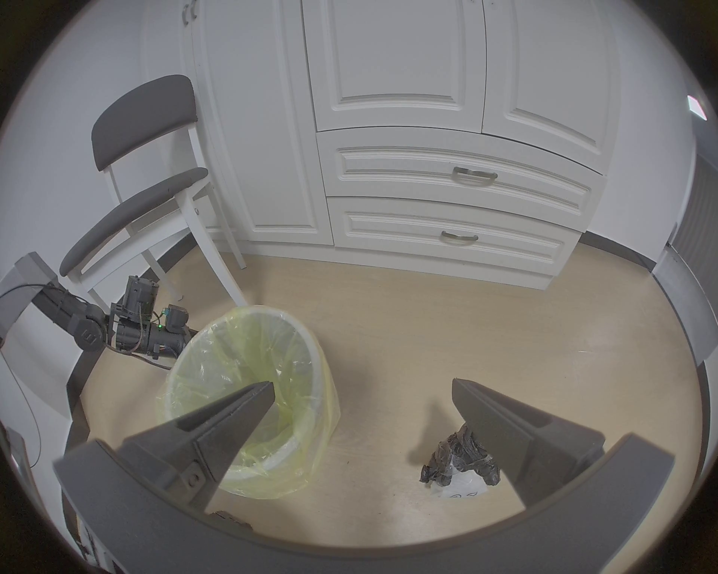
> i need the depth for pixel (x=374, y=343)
19.1 inches.
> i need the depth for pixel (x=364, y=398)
15.3 inches.
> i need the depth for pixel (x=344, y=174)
19.0 inches.
